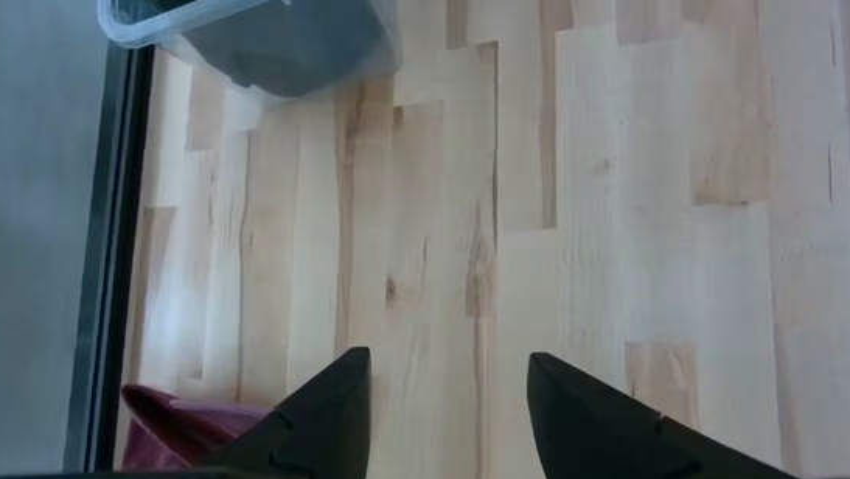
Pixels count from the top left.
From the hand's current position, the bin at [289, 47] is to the left.
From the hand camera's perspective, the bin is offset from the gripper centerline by 95 mm up.
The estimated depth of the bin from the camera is 377 mm.
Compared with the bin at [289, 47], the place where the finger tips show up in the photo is lower.
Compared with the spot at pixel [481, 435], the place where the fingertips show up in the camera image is higher.
